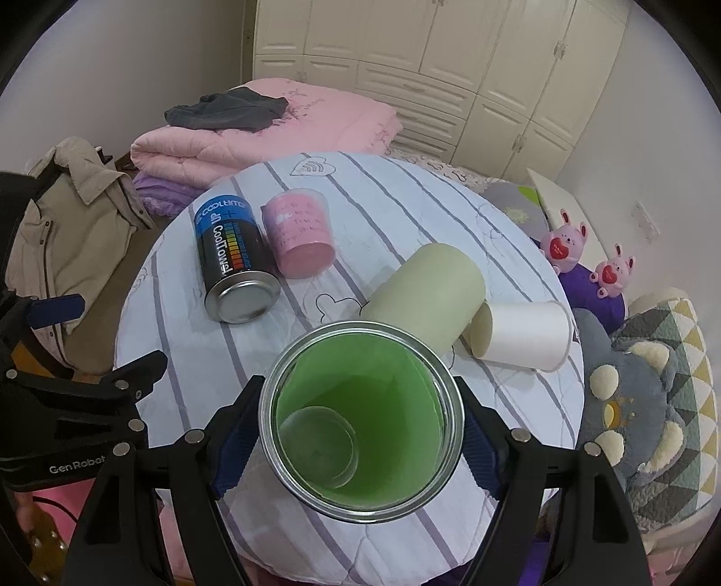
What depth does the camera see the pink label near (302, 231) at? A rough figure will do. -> ~230 millimetres
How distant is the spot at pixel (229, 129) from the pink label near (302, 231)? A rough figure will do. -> ~827 millimetres
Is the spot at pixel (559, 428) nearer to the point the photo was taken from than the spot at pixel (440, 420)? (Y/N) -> N
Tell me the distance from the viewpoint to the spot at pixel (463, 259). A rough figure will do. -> ~209 millimetres
